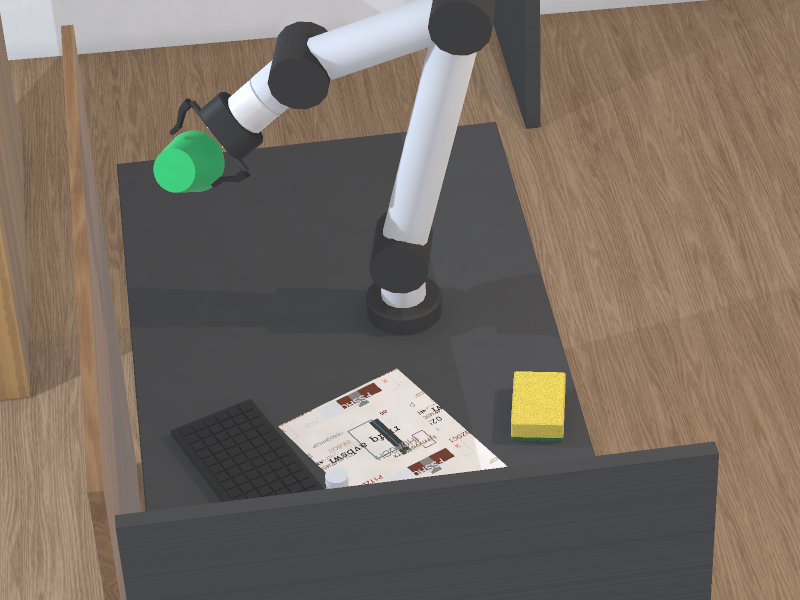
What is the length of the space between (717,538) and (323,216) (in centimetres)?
94.4

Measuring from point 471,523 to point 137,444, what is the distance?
1945 mm

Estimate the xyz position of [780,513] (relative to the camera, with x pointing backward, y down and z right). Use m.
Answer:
(-4.350, 0.376, 0.671)

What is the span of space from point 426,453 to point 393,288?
0.947 feet

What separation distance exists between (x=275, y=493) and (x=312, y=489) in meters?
0.052

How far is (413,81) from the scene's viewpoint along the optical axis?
5.458m

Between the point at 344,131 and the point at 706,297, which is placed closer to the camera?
the point at 706,297

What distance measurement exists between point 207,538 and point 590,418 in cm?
199.0

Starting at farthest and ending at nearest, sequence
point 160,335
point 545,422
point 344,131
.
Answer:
1. point 344,131
2. point 160,335
3. point 545,422

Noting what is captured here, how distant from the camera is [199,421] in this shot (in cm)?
354.6

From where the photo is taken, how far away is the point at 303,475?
3449 millimetres

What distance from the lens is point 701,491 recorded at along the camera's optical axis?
8.904 feet

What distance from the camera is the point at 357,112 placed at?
5.373 meters

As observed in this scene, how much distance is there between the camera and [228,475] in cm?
345.9

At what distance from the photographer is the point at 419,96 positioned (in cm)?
348.0

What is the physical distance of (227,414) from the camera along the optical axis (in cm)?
356.0

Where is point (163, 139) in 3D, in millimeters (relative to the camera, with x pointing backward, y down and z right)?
(-5321, -346, -510)

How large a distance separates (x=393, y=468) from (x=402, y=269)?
324mm

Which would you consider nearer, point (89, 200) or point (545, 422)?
point (545, 422)

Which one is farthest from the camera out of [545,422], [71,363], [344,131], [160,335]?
[344,131]

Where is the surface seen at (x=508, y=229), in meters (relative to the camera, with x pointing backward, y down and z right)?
(-3.900, -0.111, 0.171)

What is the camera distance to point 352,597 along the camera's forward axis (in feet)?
8.994
